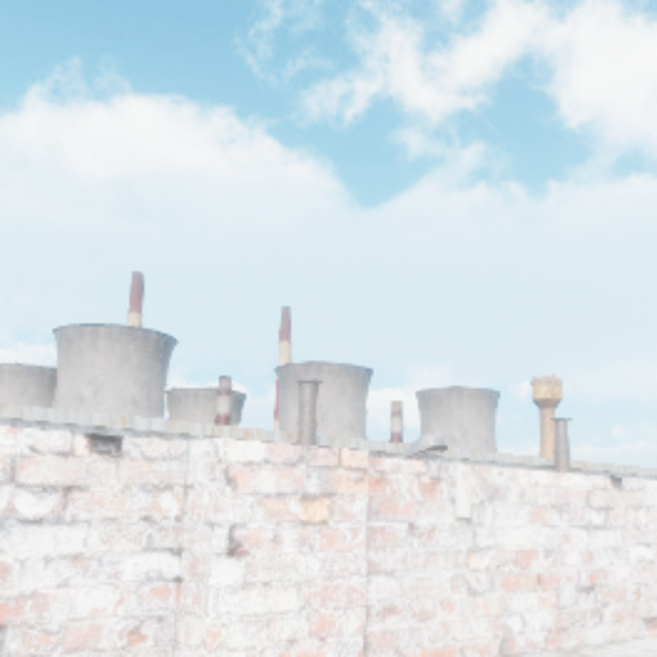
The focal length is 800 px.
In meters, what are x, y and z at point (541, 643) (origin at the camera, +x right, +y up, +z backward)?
(0.95, -1.42, -3.50)

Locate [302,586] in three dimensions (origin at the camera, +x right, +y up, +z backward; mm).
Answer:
(-77, -835, -2555)

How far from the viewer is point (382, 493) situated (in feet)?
10.1

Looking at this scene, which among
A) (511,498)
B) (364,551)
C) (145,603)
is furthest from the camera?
(511,498)

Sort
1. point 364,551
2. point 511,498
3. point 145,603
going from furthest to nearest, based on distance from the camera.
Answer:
point 511,498 → point 364,551 → point 145,603

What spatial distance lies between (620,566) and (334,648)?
2.01 meters

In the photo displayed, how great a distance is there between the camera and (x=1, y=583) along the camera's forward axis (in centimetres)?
221

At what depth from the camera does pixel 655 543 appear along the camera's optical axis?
4.19 metres

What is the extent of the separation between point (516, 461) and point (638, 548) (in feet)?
97.8

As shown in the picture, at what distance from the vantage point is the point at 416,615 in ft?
10.1

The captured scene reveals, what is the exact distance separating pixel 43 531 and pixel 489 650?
1.95 meters

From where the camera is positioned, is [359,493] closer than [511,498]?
Yes

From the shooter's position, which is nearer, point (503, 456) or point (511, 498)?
point (511, 498)

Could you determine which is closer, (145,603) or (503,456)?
(145,603)

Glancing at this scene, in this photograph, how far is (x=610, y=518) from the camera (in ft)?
13.0

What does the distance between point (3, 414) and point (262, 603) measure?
2015cm

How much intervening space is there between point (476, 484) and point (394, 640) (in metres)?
0.76

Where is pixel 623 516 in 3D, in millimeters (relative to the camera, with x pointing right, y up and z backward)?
(1533, -990, -4048)

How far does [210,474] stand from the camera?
246 cm

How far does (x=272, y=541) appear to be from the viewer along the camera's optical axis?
251 cm

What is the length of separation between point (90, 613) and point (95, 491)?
0.34 meters

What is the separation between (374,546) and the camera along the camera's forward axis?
3.02 metres

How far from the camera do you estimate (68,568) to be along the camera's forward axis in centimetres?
232
